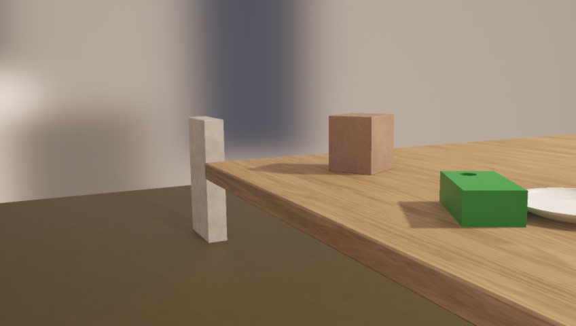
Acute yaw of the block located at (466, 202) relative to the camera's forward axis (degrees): 5
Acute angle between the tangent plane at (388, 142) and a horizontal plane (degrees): 90
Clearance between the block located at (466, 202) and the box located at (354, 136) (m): 0.19
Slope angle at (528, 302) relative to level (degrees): 0
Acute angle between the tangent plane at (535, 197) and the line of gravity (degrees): 62
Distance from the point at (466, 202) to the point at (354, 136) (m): 0.32
